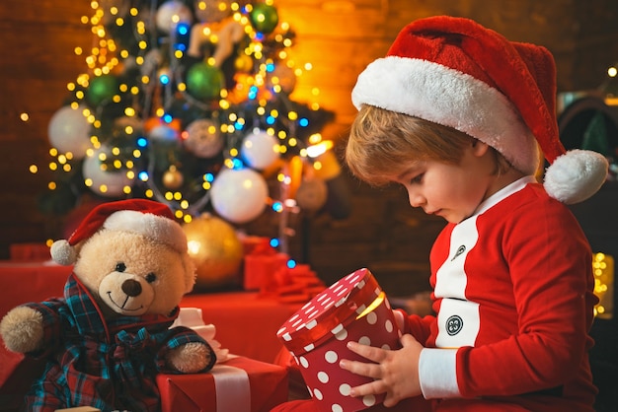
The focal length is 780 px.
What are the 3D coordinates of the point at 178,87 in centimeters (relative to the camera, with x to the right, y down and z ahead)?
(-44, -40, 263)

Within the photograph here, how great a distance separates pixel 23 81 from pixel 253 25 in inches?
36.7

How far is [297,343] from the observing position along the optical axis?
1.17 m

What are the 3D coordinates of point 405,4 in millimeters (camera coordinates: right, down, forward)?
(446, -935, 3592)

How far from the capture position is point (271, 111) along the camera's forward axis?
8.75 feet

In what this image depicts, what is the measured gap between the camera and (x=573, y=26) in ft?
12.6

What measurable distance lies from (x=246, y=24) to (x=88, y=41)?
70cm

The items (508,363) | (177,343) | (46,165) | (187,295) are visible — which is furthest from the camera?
(46,165)

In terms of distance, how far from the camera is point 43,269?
195 cm

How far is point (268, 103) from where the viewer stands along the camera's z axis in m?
2.68

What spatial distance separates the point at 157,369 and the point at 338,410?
0.49 meters

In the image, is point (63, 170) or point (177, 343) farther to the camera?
point (63, 170)

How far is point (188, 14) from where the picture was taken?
8.53ft

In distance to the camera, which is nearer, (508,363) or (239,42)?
(508,363)

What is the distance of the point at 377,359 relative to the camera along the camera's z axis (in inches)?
44.9

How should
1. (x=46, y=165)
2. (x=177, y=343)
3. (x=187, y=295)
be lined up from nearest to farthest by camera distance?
(x=177, y=343) → (x=187, y=295) → (x=46, y=165)

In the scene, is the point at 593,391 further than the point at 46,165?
No

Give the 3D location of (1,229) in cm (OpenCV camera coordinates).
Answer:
(-117, 9, 295)

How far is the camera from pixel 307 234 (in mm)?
3148

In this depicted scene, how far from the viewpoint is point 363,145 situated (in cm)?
121

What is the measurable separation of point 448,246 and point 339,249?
2.29 m

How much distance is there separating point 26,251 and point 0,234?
55 centimetres

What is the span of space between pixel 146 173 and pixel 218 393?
1212 mm
